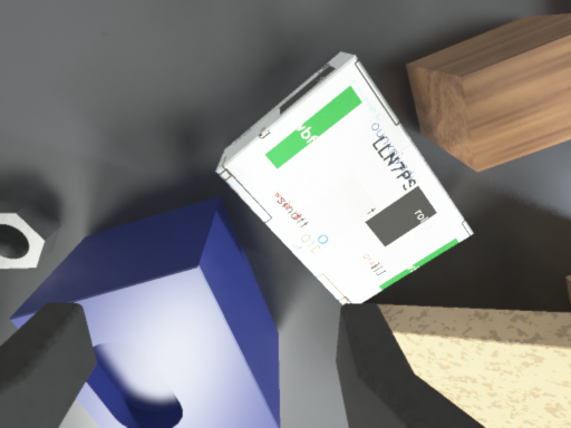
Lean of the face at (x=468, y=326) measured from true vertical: 0°
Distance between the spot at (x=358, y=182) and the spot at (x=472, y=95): 1.7 inches
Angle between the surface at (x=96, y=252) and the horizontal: 90°
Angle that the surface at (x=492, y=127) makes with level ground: 0°
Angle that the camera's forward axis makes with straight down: 26°
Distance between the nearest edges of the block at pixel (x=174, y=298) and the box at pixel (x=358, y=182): 0.6 inches
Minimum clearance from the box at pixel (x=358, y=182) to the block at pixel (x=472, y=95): 0.3 inches
